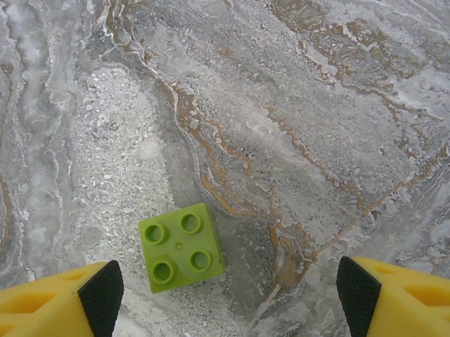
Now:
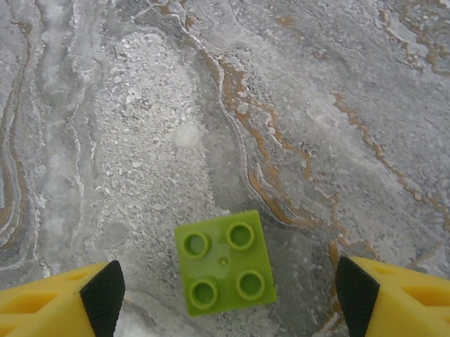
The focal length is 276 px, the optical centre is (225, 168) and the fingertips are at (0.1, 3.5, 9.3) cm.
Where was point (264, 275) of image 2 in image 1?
[211, 252]
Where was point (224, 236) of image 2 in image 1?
[177, 224]
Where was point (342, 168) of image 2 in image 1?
[276, 166]
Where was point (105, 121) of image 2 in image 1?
[80, 143]
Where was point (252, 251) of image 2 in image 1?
[200, 234]
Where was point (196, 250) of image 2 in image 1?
[155, 238]
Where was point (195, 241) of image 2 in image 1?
[154, 231]
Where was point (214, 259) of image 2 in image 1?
[171, 245]
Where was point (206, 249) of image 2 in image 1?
[163, 236]
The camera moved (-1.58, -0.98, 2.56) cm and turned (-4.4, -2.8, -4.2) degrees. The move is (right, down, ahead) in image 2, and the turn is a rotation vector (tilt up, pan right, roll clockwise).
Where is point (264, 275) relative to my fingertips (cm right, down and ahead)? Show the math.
In image 1: (211, 252)
Lens distortion: small
Without the rotation = (211, 252) rotated by (4.4, 2.8, 4.2) degrees = (219, 228)
Disparity in y = 228 − 275 = -47 px
Pixels from centre = 228 − 168 = 60 px
Depth = (focal length × move down − pixels from centre × move ahead) ÷ disparity = (276 × (-0.98) − 60 × 2.56) ÷ (-47) = (-270.48 − 153.6) ÷ (-47) = -424.08 ÷ (-47) = 9.0 cm
Right of the camera = (x − centre x) × depth ÷ focal length = (264 − 225) × 9.0 ÷ 276 = 1.3 cm
Down from the camera = (y − centre y) × depth ÷ focal length = (275 − 168) × 9.0 ÷ 276 = 3.5 cm
Offset = (right, down, depth) − fingertips = (1.3, 3.5, 9.0) − (0.1, 3.5, 9.3) = (1.2, 0.0, -0.3) cm
Between the fingers? yes
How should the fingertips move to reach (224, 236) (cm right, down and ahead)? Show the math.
In image 1: (177, 224)
Lens distortion: small
Without the rotation = (177, 224) rotated by (4.4, 2.8, 4.2) degrees = (188, 199)
Disparity in y = 199 − 236 = -37 px
Pixels from centre = 199 − 168 = 31 px
Depth = (focal length × move down − pixels from centre × move ahead) ÷ disparity = (276 × (-0.98) − 31 × 2.56) ÷ (-37) = (-270.48 − 79.36) ÷ (-37) = -349.84 ÷ (-37) = 9.5 cm
Right of the camera = (x − centre x) × depth ÷ focal length = (224 − 225) × 9.5 ÷ 276 = 0.0 cm
Down from the camera = (y − centre y) × depth ÷ focal length = (236 − 168) × 9.5 ÷ 276 = 2.3 cm
Offset = (right, down, depth) − fingertips = (0.0, 2.3, 9.5) − (0.1, 3.5, 9.3) = (-0.1, -1.2, 0.2) cm
Between the fingers? maybe
